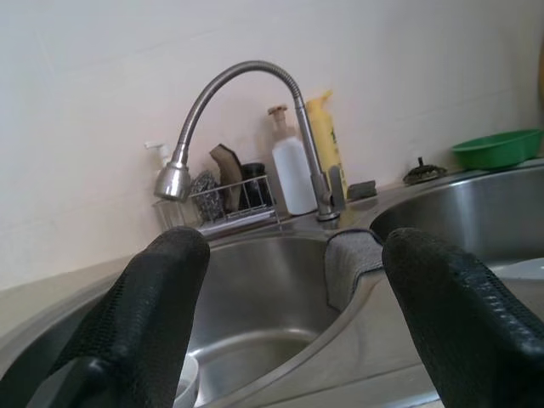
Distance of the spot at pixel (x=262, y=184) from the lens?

57.6 cm

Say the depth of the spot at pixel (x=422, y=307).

8.0 cm

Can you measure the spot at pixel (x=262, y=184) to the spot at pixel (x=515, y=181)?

39.3 cm

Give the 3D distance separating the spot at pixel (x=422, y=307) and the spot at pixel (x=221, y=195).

50.5 cm

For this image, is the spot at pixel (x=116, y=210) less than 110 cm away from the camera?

Yes

